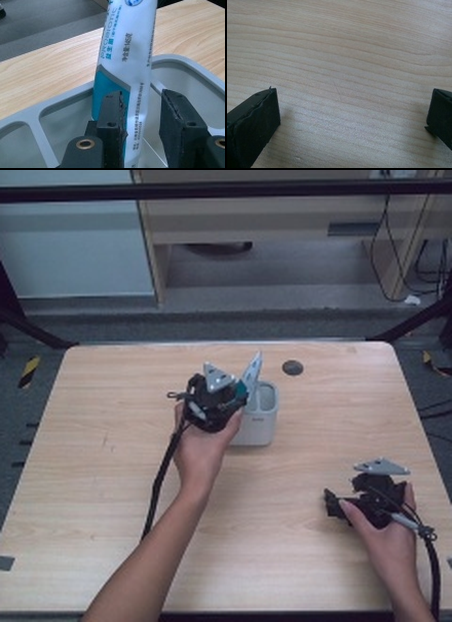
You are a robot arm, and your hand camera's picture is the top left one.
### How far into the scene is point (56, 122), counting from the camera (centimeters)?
The camera is 14.2 cm from point (56, 122).

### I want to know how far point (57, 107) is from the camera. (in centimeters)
Close to 13.8 cm.

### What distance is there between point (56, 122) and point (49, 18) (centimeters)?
About 162.8 cm.

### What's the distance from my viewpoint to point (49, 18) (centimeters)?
The camera is 163.8 cm from point (49, 18).

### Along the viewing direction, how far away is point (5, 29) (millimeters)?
The camera is 1555 mm from point (5, 29).

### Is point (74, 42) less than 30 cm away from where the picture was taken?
No

